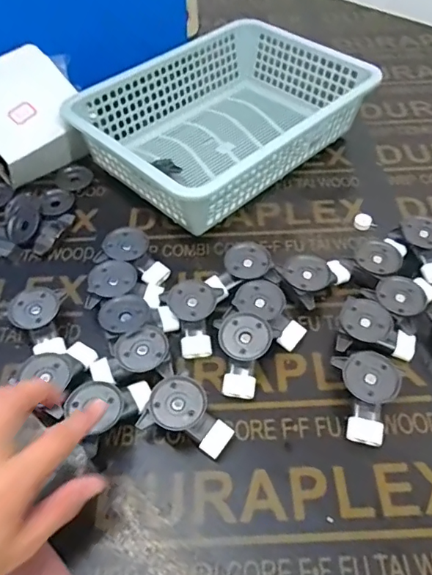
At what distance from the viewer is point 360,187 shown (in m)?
0.55

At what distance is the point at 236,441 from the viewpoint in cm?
37.3

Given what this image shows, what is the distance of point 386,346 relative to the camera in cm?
40.3

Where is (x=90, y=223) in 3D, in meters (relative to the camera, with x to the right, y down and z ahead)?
(-0.138, -0.070, 0.526)

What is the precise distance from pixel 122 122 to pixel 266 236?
0.24 metres

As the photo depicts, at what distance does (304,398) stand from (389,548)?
11.9 centimetres

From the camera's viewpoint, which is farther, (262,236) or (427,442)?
(262,236)

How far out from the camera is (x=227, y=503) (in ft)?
1.12

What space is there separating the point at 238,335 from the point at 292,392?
6.5 centimetres

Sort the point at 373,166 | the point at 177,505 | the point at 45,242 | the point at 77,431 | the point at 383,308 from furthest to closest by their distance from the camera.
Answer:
1. the point at 373,166
2. the point at 45,242
3. the point at 383,308
4. the point at 177,505
5. the point at 77,431

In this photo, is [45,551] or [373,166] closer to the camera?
[45,551]

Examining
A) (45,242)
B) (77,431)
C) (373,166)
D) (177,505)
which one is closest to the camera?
(77,431)

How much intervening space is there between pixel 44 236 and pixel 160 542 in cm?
31.6

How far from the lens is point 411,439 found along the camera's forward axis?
37.0 cm

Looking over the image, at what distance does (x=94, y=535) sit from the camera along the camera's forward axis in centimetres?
33.2

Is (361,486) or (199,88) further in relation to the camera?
(199,88)

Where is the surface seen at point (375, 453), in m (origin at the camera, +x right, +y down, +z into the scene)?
(0.120, 0.126, 0.363)

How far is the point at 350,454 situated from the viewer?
0.36 metres

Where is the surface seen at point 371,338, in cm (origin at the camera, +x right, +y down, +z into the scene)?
(13.1, 4.2, 40.3)

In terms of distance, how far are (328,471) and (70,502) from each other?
0.18 metres

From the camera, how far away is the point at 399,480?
35.0 centimetres

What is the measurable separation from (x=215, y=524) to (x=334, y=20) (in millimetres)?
822

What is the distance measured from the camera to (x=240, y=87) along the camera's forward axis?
68.1 centimetres
